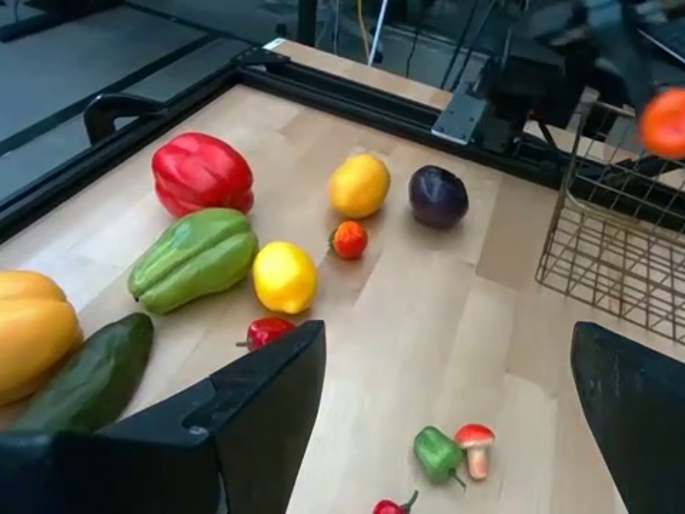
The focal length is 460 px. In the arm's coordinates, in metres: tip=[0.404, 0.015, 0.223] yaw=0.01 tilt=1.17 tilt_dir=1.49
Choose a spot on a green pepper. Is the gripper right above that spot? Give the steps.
Green pepper: pixel (440, 454)
Where the gripper would land: below the picture
Error right in the picture ≈ 0.050 m
Error up in the picture ≈ 0.069 m
Picture right, in the arm's axes = (cos(yaw), sin(yaw)) = (cos(0.01), sin(0.01)) = (1.000, 0.010)
Picture up, in the arm's axes = (-sin(yaw), cos(yaw)) = (-0.010, 1.000)
Move = error right * picture right + error up * picture up = 0.050 * (1.000, 0.010) + 0.069 * (-0.010, 1.000) = (0.049, 0.070) m
New position = tip + move = (0.404, 0.015) + (0.049, 0.070) = (0.453, 0.085) m
Length of the move = sqrt(0.049^2 + 0.070^2) = 0.085 m
Lined up (within 0.02 m)? 0.085 >= 0.02, so no
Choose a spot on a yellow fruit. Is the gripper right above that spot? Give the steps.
Yellow fruit: pixel (360, 179)
Where the gripper would land: below the picture
Error right in the picture ≈ -0.028 m
Error up in the picture ≈ 0.330 m
Picture right, in the arm's axes = (cos(yaw), sin(yaw)) = (cos(0.01), sin(0.01)) = (1.000, 0.010)
Picture up, in the arm's axes = (-sin(yaw), cos(yaw)) = (-0.010, 1.000)
Move = error right * picture right + error up * picture up = -0.028 * (1.000, 0.010) + 0.330 * (-0.010, 1.000) = (-0.031, 0.330) m
New position = tip + move = (0.404, 0.015) + (-0.031, 0.330) = (0.373, 0.345) m
Length of the move = sqrt((-0.031)^2 + 0.330^2) = 0.331 m
Lined up (within 0.02 m)? 0.331 >= 0.02, so no
